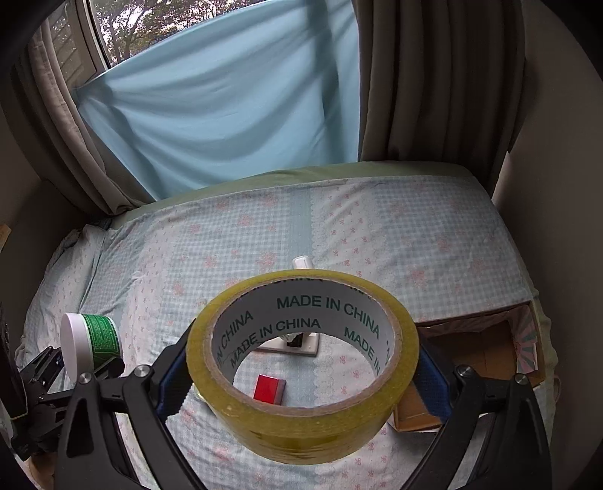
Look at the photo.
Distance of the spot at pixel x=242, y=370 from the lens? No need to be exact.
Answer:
421 millimeters
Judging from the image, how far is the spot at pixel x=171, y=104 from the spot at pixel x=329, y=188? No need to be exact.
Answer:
729 millimeters
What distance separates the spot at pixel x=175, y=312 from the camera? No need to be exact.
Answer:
519 millimeters
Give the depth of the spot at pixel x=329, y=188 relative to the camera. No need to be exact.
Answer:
641 millimeters
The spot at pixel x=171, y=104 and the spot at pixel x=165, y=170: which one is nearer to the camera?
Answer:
the spot at pixel x=171, y=104
